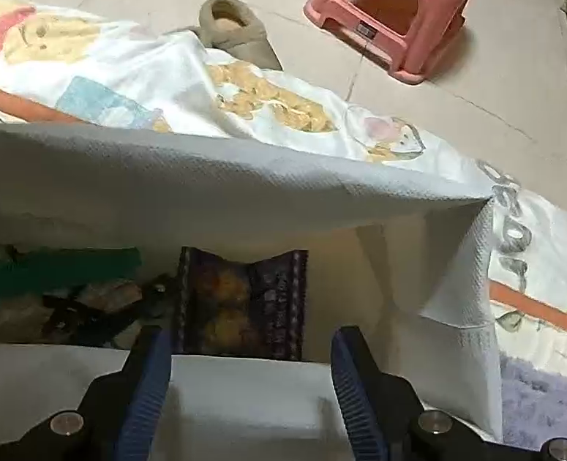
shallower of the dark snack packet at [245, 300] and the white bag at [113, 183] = white bag
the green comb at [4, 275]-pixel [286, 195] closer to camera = pixel [286, 195]
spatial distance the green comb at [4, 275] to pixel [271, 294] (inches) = 6.2
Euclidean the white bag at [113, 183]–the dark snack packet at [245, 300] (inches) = 5.7
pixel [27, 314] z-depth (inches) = 7.9
